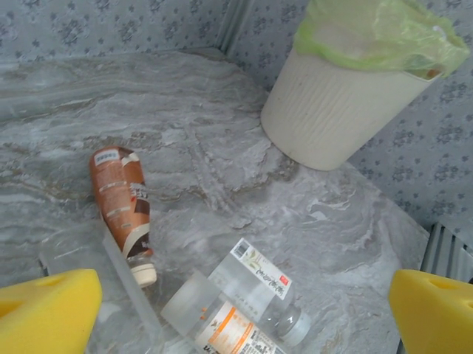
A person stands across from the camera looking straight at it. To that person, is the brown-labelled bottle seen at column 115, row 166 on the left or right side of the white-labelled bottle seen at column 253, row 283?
Right
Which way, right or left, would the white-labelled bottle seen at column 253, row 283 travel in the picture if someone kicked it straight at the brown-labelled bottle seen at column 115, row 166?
Left
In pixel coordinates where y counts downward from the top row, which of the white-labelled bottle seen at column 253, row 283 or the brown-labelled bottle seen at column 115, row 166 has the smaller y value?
The brown-labelled bottle
